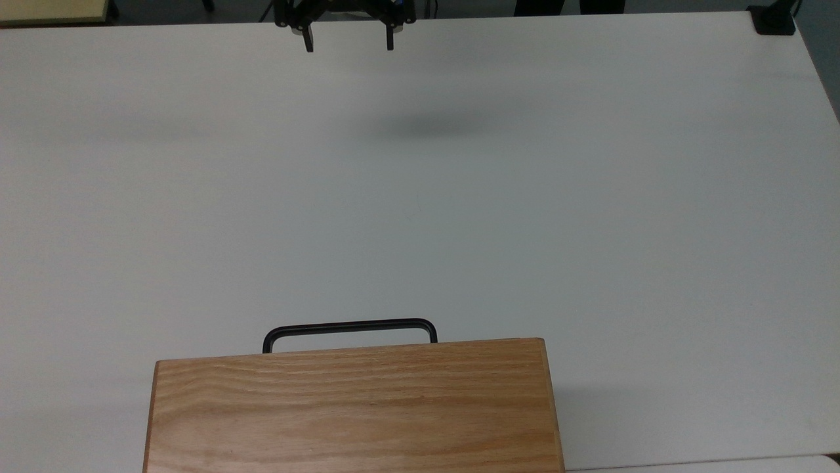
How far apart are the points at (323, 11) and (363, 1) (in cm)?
4.6
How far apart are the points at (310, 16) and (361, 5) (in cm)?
5.8
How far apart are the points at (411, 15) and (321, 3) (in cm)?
9.7
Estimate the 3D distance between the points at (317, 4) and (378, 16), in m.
0.07
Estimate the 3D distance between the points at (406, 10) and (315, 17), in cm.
9.7
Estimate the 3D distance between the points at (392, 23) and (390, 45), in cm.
3.6
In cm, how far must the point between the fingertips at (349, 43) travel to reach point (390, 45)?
5.0
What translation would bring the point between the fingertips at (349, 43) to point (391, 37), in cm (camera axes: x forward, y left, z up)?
-1.5, -5.0, 0.2
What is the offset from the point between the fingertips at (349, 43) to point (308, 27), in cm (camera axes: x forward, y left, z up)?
-3.2, 4.2, 0.7
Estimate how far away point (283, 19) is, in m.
0.63
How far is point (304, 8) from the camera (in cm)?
64.3
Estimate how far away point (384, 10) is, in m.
0.63
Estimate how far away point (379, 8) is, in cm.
62.3
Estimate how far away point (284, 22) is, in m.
0.63
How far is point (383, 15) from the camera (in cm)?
63.1
